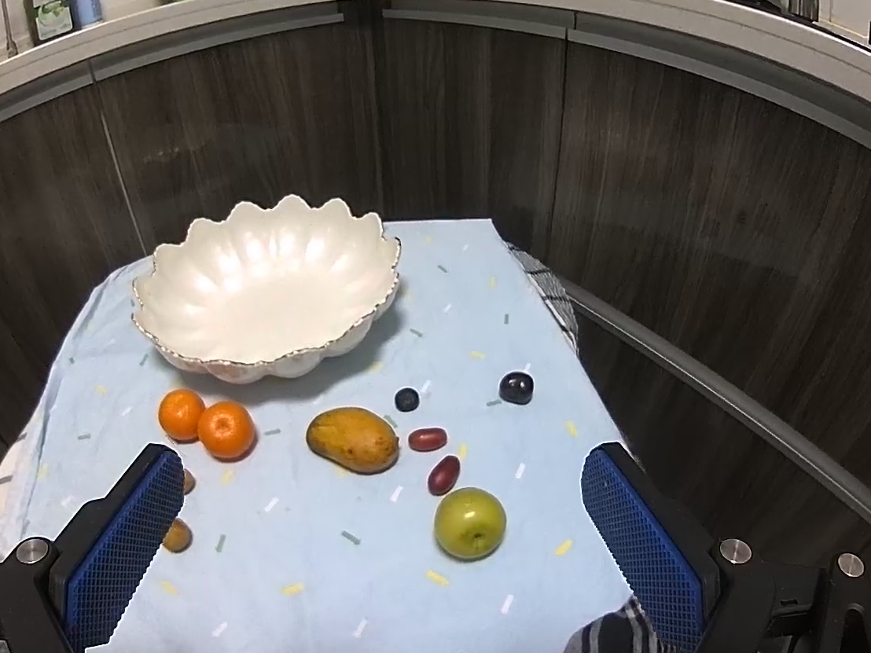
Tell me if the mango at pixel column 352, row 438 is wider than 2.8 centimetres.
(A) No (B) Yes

(B)

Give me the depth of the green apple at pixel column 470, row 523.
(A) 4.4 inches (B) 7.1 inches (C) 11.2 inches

(C)

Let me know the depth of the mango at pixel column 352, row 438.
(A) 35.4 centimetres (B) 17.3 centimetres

(A)

